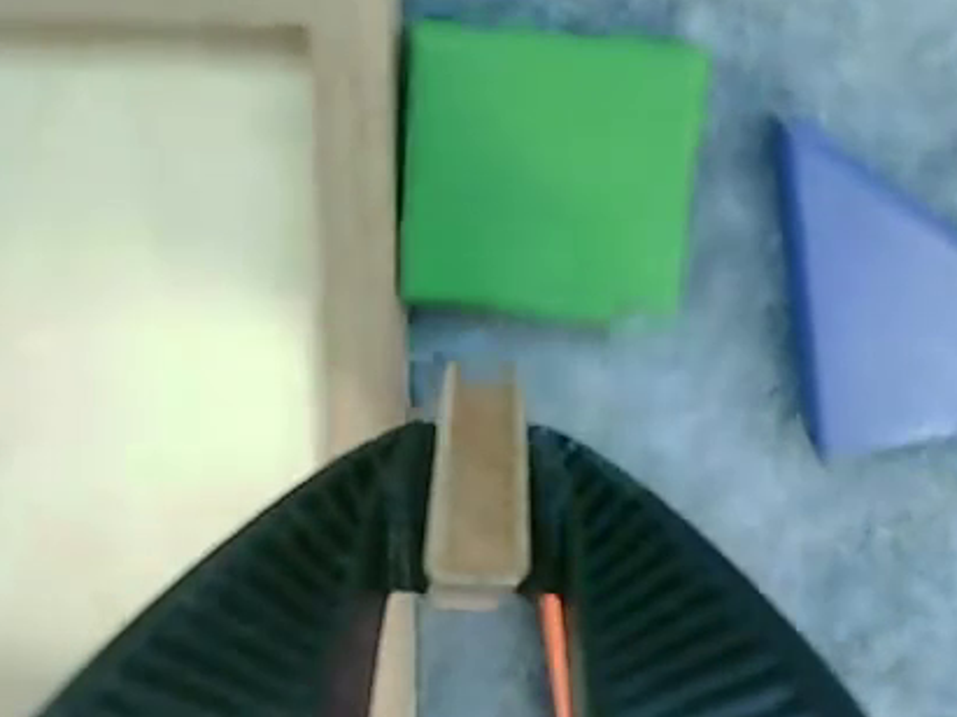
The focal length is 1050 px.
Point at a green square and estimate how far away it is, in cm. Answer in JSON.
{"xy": [553, 173], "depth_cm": 12.9}
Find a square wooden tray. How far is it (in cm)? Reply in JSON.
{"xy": [355, 164], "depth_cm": 12.9}
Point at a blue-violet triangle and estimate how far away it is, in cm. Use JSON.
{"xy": [920, 310], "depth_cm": 13.9}
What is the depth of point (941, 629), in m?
0.155
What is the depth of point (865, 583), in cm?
15.3
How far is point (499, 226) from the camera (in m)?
0.131
